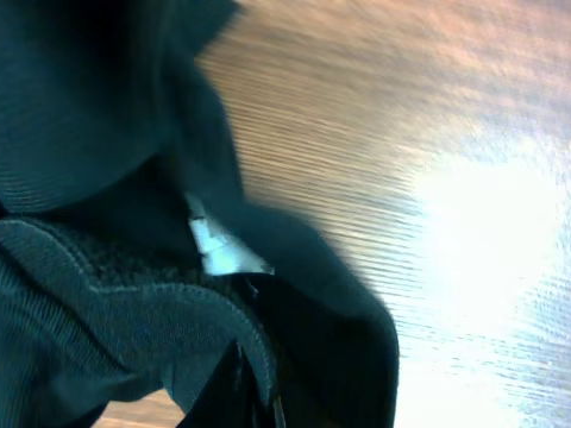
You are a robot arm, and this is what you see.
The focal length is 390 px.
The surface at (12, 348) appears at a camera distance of 152 millimetres.
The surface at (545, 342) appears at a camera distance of 205 millimetres.
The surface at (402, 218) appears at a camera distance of 185 millimetres.
